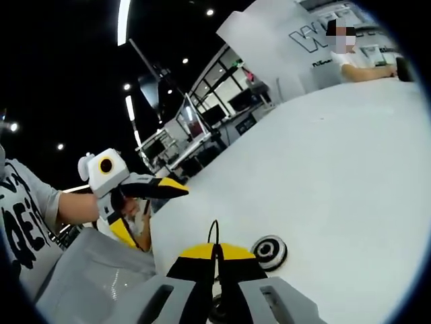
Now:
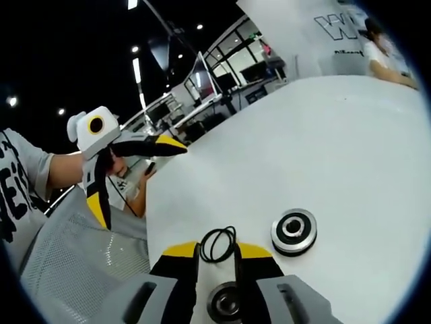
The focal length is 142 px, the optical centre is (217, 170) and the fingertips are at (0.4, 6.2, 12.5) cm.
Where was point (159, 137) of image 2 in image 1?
[162, 180]
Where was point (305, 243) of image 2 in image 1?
[274, 261]
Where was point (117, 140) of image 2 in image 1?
[125, 181]
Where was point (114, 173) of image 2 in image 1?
[127, 211]
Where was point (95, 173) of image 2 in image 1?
[113, 206]
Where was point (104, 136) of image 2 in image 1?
[114, 176]
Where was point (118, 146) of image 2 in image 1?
[126, 187]
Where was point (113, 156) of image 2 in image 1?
[123, 196]
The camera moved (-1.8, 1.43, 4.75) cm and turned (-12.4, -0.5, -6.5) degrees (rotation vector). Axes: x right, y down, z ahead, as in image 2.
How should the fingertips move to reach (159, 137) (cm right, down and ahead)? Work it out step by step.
Same point in image 1: (162, 180)
Lens distortion: too large to triangulate
Depth by eye ~ 19.2 cm
Right of the camera ~ -8.4 cm
Down from the camera ~ -4.9 cm
From the fingertips = (right, down, depth) - fingertips = (-8.4, -4.9, 19.2) - (0.4, 6.2, 12.5) = (-8.8, -11.1, 6.7) cm
Between the fingers? no
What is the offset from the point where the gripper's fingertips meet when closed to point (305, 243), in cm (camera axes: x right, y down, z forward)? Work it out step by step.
Same point in image 1: (274, 261)
Lens distortion: too large to triangulate
Depth by eye ~ 8.5 cm
Right of the camera ~ 6.9 cm
Down from the camera ~ 5.7 cm
From the fingertips = (right, down, depth) - fingertips = (6.9, 5.7, 8.5) - (0.4, 6.2, 12.5) = (6.5, -0.5, -4.0) cm
Between the fingers? no
